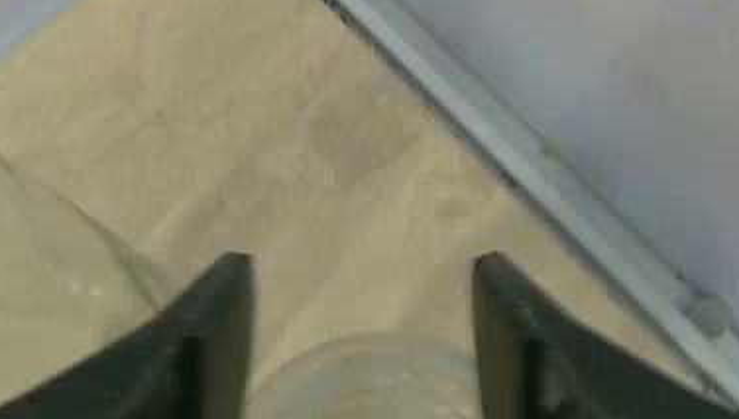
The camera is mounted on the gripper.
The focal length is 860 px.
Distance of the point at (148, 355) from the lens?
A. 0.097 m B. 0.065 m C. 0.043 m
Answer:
A
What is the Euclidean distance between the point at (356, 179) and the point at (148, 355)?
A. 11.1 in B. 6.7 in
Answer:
A
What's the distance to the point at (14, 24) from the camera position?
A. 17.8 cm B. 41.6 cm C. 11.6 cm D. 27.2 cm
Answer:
B
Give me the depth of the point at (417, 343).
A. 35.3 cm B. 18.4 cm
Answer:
A
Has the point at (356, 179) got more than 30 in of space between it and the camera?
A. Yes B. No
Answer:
B
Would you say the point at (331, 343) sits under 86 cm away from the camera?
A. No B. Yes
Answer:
B
